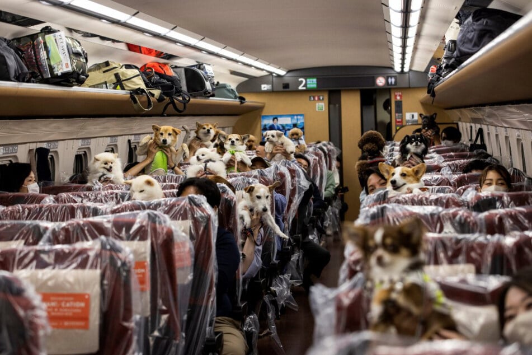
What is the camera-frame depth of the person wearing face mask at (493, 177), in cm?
386.7
